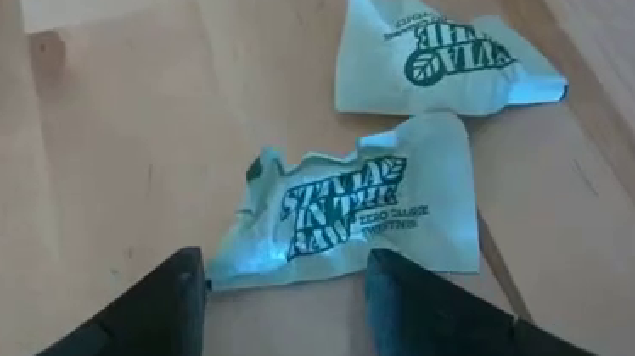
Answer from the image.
### depth from camera for pixel (x=185, y=121)
Reply in plain English.
The range from the camera to pixel (x=185, y=121) is 12.4 centimeters.

### Distance, pixel (x=282, y=258) to pixel (x=84, y=163)? Reply in plain English.
The real-world distance between pixel (x=282, y=258) and pixel (x=84, y=163) is approximately 4.9 centimeters.

### Compute the depth of pixel (x=314, y=211) in camera coordinates. Reply in plain English.
From the look of it, pixel (x=314, y=211) is 11.2 centimeters from the camera.

### Quick check: how far is pixel (x=569, y=104) from pixel (x=314, y=211)? Reply in plain English.
The estimated distance from pixel (x=314, y=211) to pixel (x=569, y=104) is 7.0 centimeters.

### How far is pixel (x=282, y=258) from me, looking through this camera? Reply in plain English.
The distance between the lens and pixel (x=282, y=258) is 10.9 centimeters.

### Given pixel (x=84, y=163) and pixel (x=569, y=104), return the one farther from the camera. Reply in plain English.
Between pixel (x=84, y=163) and pixel (x=569, y=104), the one lying at greater depth is pixel (x=569, y=104).

### Pixel (x=547, y=214) is less than 30 centimeters from camera, true? (yes/no)
yes

